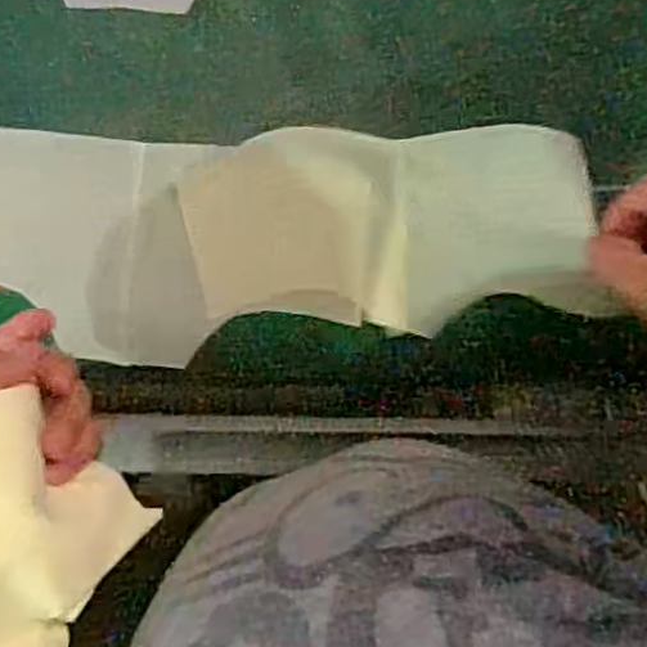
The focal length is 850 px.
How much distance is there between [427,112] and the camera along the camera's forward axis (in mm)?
541

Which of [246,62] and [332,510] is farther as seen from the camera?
[246,62]

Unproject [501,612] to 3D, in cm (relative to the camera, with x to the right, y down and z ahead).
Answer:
(6.4, 10.6, 34.2)

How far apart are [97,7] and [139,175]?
0.127m

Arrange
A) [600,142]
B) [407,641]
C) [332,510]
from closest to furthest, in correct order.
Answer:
[407,641] → [332,510] → [600,142]

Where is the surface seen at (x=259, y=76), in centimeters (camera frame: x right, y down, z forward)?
(-4.4, -16.9, 56.6)

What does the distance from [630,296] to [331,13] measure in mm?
262

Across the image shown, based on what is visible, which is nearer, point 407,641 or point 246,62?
point 407,641

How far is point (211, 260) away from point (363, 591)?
267mm

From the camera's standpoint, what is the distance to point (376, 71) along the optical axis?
552 mm

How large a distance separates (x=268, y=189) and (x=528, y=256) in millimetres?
168

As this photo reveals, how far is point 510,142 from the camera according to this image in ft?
1.656

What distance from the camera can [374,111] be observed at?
1.821 ft

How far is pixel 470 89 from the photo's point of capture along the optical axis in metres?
0.528

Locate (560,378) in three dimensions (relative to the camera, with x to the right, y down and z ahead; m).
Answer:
(0.131, 0.029, 0.504)

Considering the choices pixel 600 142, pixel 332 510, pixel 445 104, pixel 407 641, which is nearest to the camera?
pixel 407 641

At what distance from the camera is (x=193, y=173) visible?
21.86 inches

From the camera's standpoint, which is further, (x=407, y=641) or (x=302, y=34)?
(x=302, y=34)

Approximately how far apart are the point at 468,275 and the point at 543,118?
0.335 feet

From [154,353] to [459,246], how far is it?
21.0 cm

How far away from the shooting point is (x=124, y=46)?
0.569 m

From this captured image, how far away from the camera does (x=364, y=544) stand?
38.5cm

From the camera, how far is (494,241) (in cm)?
52.2
